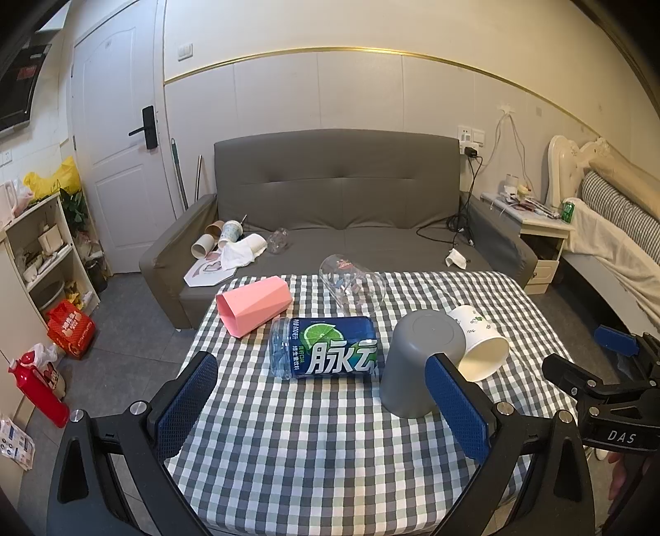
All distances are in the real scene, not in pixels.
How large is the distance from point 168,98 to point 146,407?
148.5 centimetres

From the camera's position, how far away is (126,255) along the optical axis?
142.8 cm

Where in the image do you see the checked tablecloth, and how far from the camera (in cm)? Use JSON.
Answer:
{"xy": [313, 445], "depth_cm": 21.4}

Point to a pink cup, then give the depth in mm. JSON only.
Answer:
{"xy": [251, 307], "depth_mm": 318}

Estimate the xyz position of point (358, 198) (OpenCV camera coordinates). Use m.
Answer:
(0.167, -0.372, 1.069)

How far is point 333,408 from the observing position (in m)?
0.249

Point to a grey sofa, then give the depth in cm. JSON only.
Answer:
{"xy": [338, 198], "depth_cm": 107.2}

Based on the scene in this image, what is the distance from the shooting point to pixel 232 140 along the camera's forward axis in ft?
3.249

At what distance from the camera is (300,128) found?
40.29 inches

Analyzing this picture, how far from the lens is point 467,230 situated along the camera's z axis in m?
1.004

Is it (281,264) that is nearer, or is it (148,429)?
(148,429)

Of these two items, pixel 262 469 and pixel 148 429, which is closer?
pixel 148 429

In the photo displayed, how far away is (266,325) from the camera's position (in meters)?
0.358

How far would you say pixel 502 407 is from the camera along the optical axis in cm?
6.1

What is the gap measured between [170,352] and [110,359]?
386 millimetres

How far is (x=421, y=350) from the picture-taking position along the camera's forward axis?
0.185 metres

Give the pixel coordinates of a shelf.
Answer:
(37, 256)

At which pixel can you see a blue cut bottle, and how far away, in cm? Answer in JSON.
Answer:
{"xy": [324, 352], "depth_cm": 24.6}

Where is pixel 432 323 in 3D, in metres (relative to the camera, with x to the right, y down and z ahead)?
(0.099, 0.035, 0.206)

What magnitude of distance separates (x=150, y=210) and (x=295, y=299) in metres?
1.383

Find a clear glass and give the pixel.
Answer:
(351, 284)

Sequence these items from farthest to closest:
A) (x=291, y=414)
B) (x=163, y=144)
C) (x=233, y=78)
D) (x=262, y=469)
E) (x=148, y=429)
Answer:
(x=163, y=144), (x=233, y=78), (x=291, y=414), (x=262, y=469), (x=148, y=429)

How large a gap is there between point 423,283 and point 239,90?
1175 millimetres
